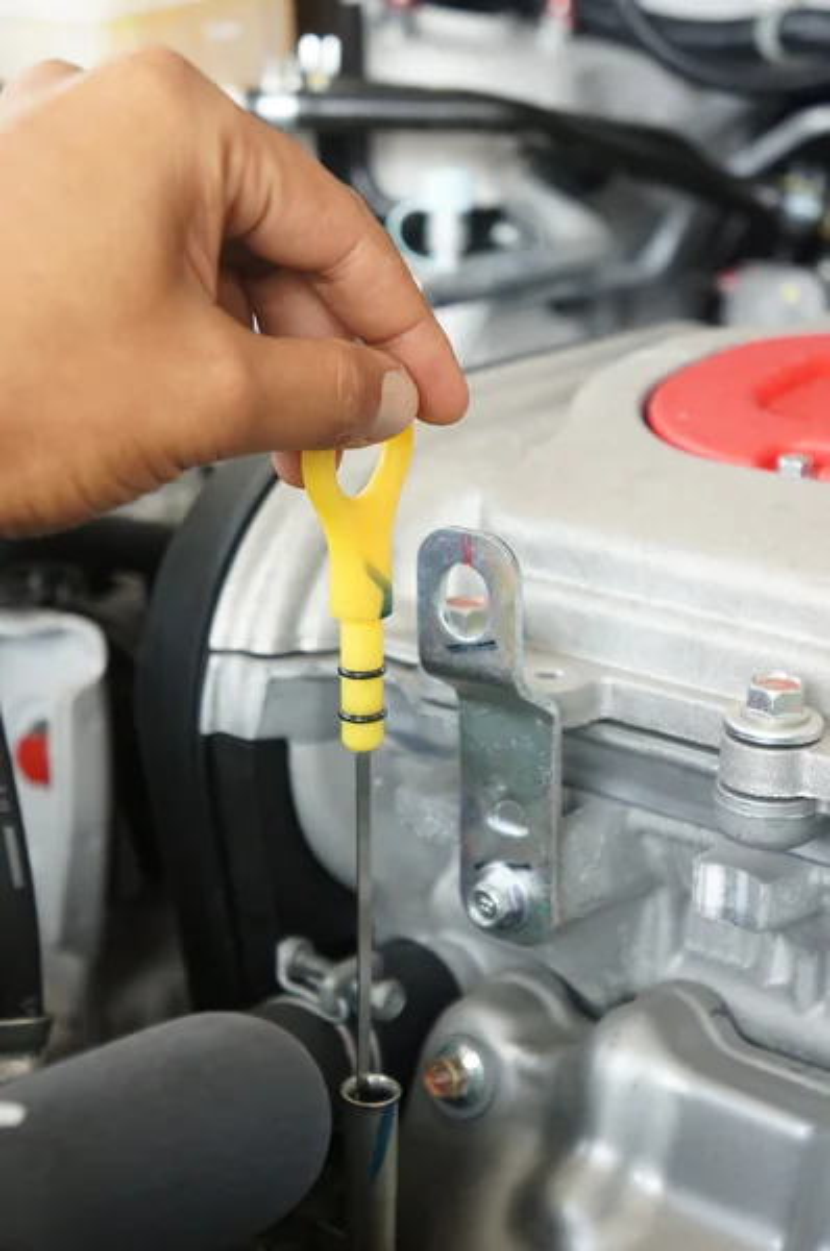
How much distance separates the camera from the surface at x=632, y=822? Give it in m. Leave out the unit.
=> 0.547
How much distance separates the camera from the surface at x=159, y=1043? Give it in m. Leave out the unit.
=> 0.500
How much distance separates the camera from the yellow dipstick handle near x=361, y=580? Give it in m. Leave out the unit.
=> 0.506
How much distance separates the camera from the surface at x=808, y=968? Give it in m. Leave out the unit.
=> 0.539
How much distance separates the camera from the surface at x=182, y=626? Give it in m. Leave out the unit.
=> 0.596
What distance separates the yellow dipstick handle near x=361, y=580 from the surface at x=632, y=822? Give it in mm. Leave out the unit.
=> 93
